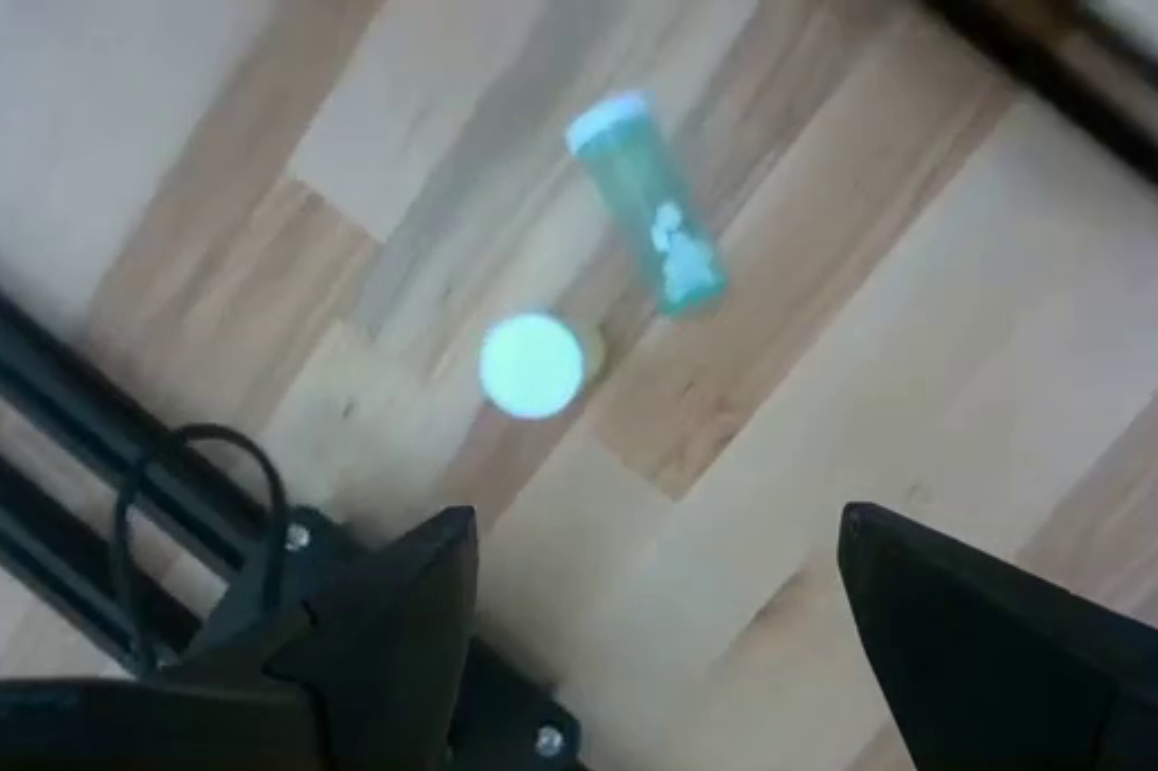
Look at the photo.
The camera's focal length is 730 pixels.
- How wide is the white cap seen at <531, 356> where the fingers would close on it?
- The white cap seen at <531, 356> is roughly 2.7 cm across.
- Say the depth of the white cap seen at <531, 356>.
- The distance between the lens and the white cap seen at <531, 356> is 17.9 cm.
